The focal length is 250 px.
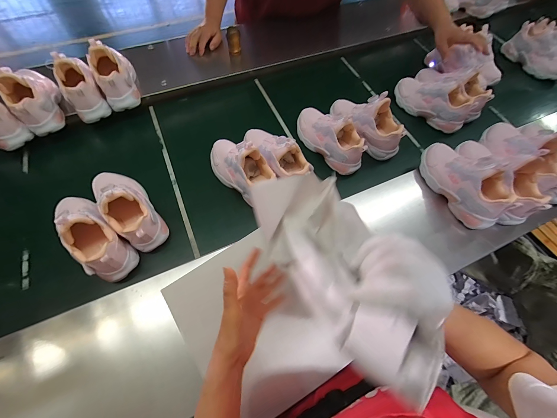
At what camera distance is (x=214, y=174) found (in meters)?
0.61

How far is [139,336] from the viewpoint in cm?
119.9

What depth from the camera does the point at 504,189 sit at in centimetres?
50.5

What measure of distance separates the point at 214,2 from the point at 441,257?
0.92m

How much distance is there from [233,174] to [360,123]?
0.35 metres

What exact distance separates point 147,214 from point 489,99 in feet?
2.88

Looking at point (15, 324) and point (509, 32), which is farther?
point (509, 32)

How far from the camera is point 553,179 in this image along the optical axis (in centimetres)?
49.0

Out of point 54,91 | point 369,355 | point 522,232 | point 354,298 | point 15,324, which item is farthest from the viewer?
point 15,324

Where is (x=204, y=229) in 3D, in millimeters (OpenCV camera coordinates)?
(-163, 45, 541)

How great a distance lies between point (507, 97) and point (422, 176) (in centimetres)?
63.9

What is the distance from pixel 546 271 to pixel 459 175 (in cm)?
38.4

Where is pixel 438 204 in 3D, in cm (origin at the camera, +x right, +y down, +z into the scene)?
(37.4, -1.0, 57.6)

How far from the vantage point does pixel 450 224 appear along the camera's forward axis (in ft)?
1.85

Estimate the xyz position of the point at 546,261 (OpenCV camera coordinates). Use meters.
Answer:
(0.680, 0.133, 0.626)

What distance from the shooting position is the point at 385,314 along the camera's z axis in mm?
175

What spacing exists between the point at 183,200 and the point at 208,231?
0.10 meters

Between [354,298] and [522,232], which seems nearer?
[354,298]

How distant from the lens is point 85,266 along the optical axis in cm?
43.3

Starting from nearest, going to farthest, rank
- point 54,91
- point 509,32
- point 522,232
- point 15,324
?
point 522,232, point 54,91, point 15,324, point 509,32

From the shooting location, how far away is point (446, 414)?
23.9cm

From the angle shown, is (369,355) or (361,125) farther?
(361,125)

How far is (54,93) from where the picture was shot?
2.012 feet
